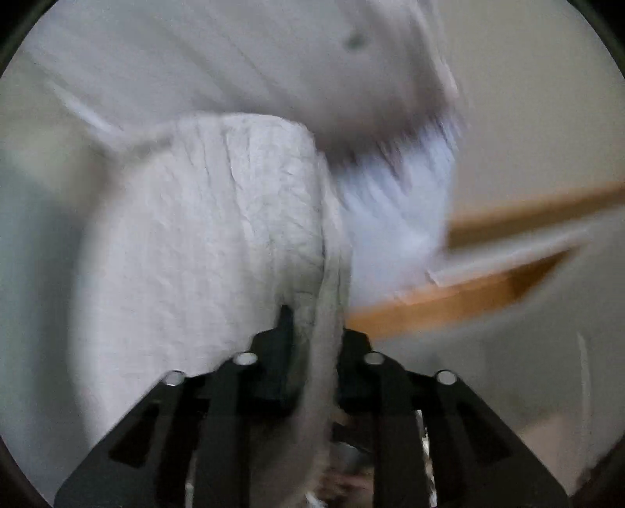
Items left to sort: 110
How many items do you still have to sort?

There are 110 items left to sort.

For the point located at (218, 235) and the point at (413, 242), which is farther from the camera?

The point at (413, 242).

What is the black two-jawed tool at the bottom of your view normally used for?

It is used for gripping and holding objects.

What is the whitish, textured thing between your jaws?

It is a piece of soft, textured fabric.

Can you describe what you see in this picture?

A black gripper holds a piece of whitish textured fabric, with more pale fabric behind it and a blurry grey and tan background.

